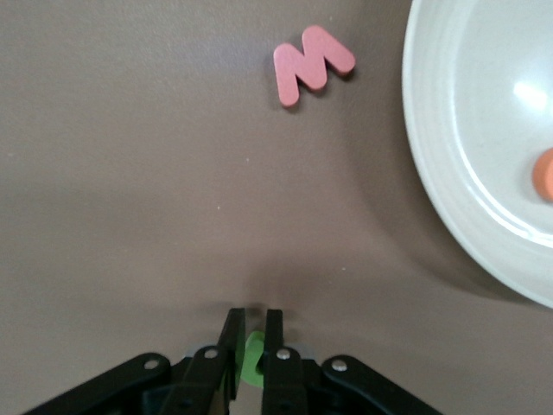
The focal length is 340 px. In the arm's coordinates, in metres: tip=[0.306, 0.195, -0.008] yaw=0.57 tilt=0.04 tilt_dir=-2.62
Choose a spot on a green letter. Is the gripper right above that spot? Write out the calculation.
Green letter: at (253, 360)
Going straight down, the gripper lands at: (257, 329)
Gap right in the image ≈ -0.001 m
Gap up in the image ≈ -0.015 m
Image right, in the arm's axes = (cos(yaw), sin(yaw)) = (cos(0.57), sin(0.57)) = (0.842, 0.540)
Image up, in the arm's axes = (-sin(yaw), cos(yaw)) = (-0.540, 0.842)
Move = gap right × image right + gap up × image up = -0.001 × (0.842, 0.540) + (-0.015) × (-0.540, 0.842) = (0.007, -0.013) m
New position = tip + move = (0.306, 0.195) + (0.007, -0.013) = (0.313, 0.182) m
Distance to move = √(0.007² + (-0.013)²) = 0.015 m
Lined up (within 0.02 m)? 0.015 < 0.02, so yes
